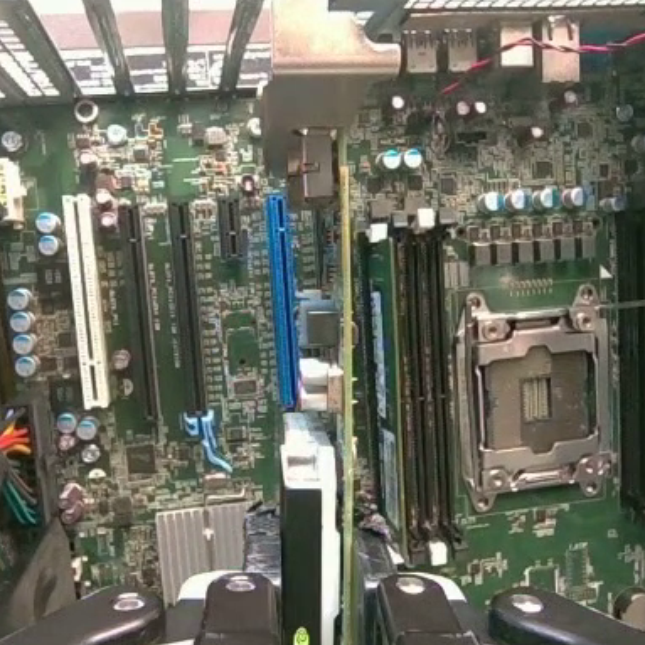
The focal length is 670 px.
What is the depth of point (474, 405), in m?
0.301
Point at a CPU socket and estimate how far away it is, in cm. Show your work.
Pixel: (531, 369)
Endpoints: (528, 310), (539, 487)
Apparent size = √((539 - 528)² + (487 - 310)²) = 177 px
True size ≈ 8.3 cm
Distance = focal length · true size / apparent size = 670 · 8.3 / 177 = 31.4 cm
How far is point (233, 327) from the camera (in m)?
0.288
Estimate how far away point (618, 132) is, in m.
0.304
